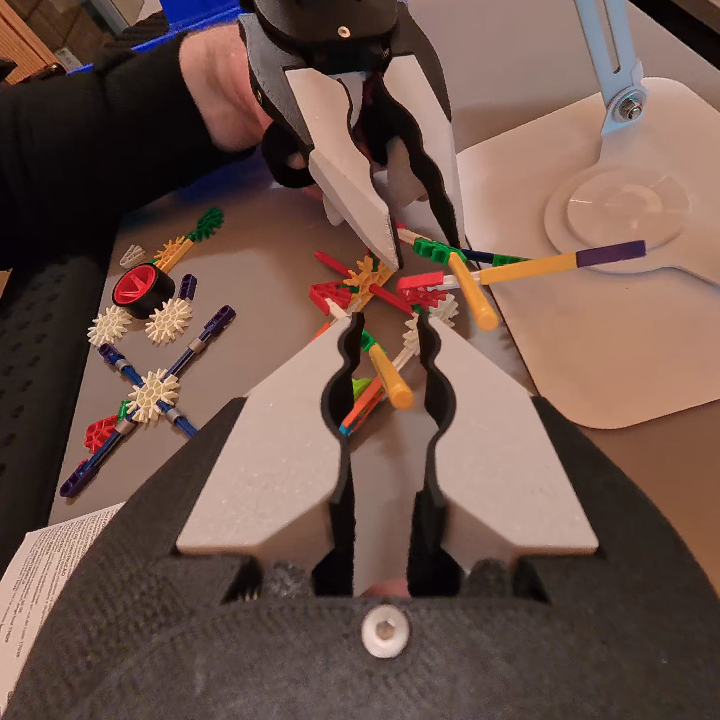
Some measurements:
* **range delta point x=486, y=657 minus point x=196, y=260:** -30.3 centimeters
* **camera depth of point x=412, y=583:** 17.9 centimeters
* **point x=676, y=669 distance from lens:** 4.7 centimeters
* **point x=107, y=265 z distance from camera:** 39.5 centimeters
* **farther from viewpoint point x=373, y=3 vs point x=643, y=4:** point x=643, y=4
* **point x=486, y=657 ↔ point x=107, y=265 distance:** 44.6 centimeters
